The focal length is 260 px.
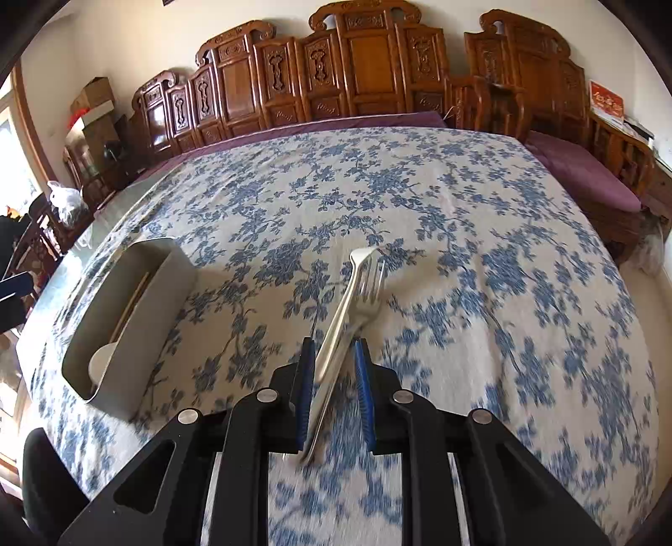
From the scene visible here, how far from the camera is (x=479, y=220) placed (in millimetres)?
266

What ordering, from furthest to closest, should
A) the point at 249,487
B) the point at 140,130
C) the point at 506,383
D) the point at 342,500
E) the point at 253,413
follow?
the point at 140,130 > the point at 506,383 > the point at 342,500 > the point at 253,413 > the point at 249,487

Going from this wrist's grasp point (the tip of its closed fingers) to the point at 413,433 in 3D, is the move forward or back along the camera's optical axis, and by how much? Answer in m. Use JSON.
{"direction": "back", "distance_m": 0.068}

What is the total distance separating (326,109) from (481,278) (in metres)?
1.173

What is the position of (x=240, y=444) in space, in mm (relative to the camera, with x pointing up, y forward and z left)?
(-43, 56, 25)

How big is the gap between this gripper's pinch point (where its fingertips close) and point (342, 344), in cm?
6.6

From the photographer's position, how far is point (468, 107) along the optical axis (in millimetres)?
591

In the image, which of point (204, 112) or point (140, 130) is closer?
point (204, 112)

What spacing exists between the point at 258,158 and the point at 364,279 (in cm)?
44.0

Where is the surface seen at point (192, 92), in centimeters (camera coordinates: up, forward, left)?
(114.0, 104.9, 84.4)

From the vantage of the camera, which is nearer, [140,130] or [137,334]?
[137,334]

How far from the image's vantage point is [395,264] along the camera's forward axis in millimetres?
242

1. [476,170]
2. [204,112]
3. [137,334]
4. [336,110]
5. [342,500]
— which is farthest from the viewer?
[204,112]

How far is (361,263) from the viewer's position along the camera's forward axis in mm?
225

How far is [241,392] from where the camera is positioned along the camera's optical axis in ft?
0.598

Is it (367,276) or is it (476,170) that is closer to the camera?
(367,276)

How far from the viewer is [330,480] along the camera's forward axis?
0.132 meters

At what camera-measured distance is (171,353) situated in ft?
0.706

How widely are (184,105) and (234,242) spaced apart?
5.050 feet

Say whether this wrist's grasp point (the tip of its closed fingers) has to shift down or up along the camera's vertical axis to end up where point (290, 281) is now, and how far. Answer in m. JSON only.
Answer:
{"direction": "up", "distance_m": 0.039}

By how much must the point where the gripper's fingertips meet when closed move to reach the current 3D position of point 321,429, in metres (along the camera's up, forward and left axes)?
(-0.063, 0.027, 0.010)

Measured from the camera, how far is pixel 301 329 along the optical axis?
0.698ft

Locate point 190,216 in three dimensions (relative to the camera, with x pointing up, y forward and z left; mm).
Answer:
(115, 384, 248)

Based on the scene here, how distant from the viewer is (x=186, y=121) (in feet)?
3.850

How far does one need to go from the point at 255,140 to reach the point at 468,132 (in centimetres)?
92.4

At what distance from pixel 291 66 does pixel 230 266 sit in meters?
1.216

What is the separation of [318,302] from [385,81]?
1.161m
